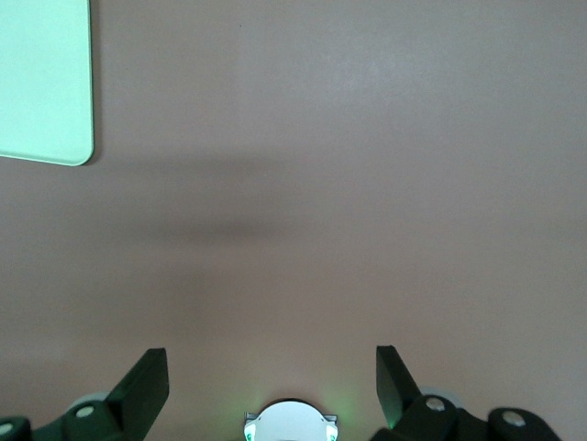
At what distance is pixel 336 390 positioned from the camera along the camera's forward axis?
676 mm

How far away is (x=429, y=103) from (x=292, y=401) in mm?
588

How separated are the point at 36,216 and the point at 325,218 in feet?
1.58

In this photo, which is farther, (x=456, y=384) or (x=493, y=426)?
(x=456, y=384)

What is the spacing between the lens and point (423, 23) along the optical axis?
492 millimetres

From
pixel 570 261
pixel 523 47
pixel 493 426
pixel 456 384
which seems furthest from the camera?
pixel 456 384

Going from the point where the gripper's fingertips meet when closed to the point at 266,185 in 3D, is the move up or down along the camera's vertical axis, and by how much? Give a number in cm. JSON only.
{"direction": "up", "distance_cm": 11.8}

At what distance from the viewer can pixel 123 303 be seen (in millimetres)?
631

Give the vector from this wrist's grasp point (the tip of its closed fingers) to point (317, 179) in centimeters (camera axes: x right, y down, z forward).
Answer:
(4.5, -12.6, 39.5)

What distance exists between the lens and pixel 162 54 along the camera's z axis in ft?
1.68

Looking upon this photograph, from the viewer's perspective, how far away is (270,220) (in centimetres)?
58.0

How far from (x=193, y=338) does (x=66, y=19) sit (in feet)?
1.77

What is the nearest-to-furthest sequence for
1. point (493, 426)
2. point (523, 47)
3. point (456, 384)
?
1. point (493, 426)
2. point (523, 47)
3. point (456, 384)

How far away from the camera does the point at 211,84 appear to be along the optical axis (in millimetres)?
522

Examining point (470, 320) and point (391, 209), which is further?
point (470, 320)

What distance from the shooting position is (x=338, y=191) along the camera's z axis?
564 millimetres

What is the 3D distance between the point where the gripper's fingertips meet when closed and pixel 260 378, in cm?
56.2

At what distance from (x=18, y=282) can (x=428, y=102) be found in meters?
0.75

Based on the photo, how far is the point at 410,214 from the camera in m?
0.57

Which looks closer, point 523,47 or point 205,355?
point 523,47

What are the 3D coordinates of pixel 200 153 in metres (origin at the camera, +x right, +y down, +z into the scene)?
(-0.148, -0.106, 0.551)

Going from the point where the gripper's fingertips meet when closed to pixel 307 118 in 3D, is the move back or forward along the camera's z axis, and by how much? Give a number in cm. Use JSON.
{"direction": "forward", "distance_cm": 36.8}

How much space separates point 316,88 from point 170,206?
296 mm

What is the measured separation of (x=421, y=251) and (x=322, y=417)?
388 mm

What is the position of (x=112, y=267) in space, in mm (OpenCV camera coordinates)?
(-318, 79, 611)

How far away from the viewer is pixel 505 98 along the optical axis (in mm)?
518

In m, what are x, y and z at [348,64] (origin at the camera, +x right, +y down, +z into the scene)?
(0.075, -0.226, 0.510)
